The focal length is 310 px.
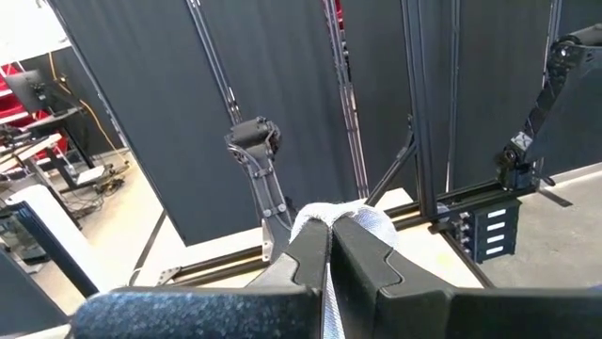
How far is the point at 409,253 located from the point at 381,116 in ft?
2.697

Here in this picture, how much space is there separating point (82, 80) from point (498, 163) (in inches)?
179.87

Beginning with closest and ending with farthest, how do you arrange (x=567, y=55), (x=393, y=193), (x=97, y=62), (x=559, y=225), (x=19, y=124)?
1. (x=567, y=55)
2. (x=393, y=193)
3. (x=97, y=62)
4. (x=559, y=225)
5. (x=19, y=124)

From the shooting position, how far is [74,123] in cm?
414.8

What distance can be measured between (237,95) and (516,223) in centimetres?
111.4

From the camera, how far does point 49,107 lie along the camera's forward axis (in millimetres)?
3691

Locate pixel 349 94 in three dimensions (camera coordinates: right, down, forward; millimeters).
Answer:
(203, -341, 1339)

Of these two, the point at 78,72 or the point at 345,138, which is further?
the point at 78,72

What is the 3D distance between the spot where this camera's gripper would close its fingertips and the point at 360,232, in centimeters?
2.4

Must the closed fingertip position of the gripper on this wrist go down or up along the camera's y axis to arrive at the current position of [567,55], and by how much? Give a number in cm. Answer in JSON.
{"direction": "up", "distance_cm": 24.3}

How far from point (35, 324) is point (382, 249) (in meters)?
2.665

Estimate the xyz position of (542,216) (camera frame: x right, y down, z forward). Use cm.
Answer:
(130.7, 23.9, 164.7)

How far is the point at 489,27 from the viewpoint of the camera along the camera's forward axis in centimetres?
131.1

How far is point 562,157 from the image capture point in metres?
1.684

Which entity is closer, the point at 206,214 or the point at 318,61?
the point at 318,61

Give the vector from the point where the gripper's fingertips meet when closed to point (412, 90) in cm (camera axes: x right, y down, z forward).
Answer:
(20.8, -18.1, 49.6)

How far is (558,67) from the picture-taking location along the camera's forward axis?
23.52 inches

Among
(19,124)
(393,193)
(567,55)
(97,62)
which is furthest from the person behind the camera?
(19,124)

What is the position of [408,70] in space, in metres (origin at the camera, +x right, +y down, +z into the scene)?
(0.205, -0.198, 0.589)

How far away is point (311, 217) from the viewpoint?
0.098 m

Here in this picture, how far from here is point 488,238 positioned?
2.608ft

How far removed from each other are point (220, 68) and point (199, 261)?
80.4cm

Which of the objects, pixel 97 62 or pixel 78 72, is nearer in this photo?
pixel 97 62

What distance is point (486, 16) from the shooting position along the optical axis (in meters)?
1.289

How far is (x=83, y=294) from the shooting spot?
1.762 meters

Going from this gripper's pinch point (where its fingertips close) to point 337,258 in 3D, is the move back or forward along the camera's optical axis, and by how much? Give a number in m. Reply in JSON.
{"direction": "back", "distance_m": 0.021}

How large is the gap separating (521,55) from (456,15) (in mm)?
378
